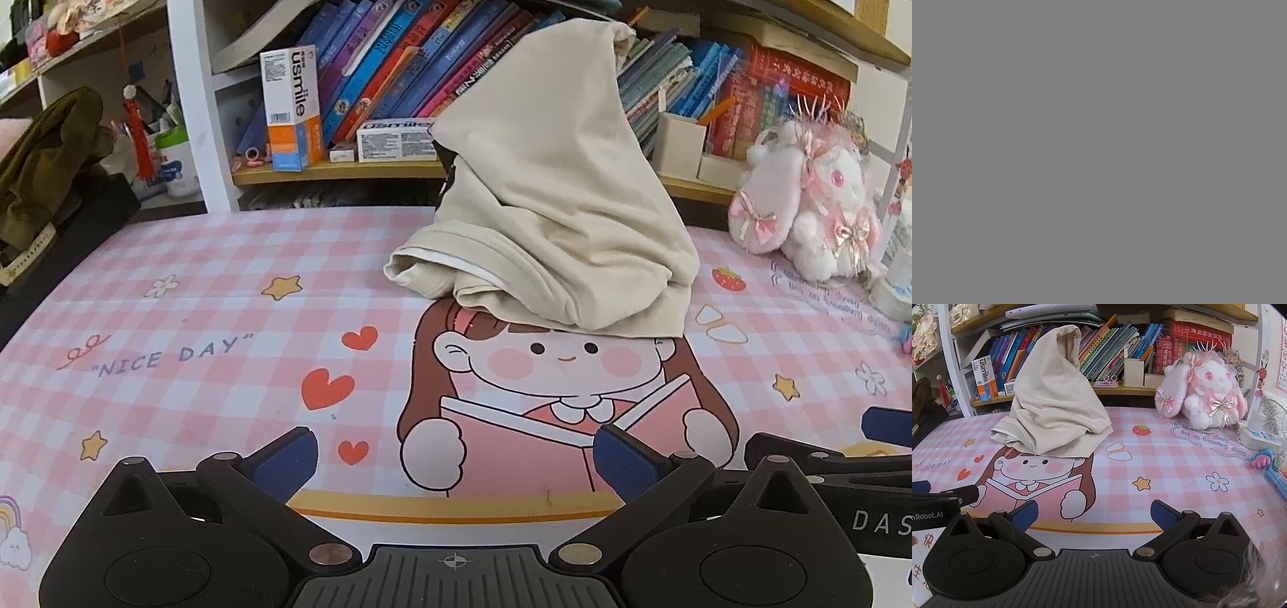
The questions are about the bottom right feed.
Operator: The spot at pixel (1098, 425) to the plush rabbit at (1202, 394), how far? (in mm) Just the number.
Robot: 227
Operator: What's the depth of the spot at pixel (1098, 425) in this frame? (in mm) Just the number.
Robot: 290
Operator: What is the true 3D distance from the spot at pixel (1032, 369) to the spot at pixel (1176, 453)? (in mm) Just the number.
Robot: 309
